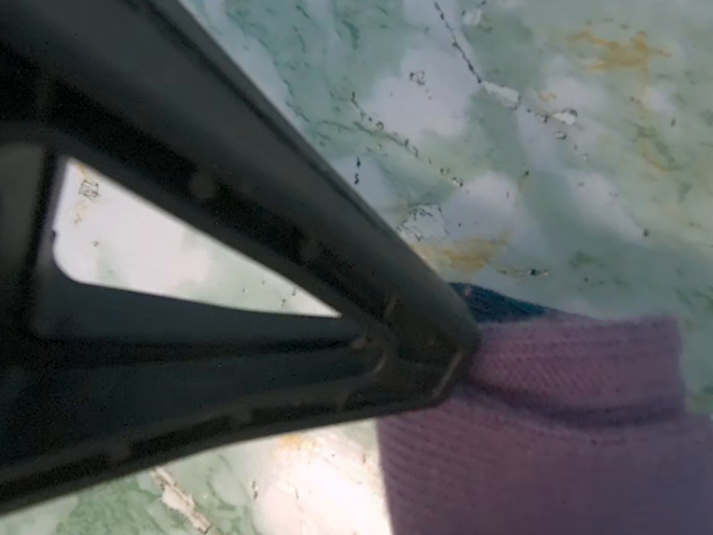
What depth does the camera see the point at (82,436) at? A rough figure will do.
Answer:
Looks like 75 mm.
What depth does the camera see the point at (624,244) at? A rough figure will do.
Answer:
Looks like 131 mm.
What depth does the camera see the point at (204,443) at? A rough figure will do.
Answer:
Looks like 82 mm.
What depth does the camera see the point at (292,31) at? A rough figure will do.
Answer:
Looks like 182 mm.
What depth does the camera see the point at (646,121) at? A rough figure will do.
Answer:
Looks like 133 mm.
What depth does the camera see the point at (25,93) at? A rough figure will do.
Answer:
Looks like 52 mm.
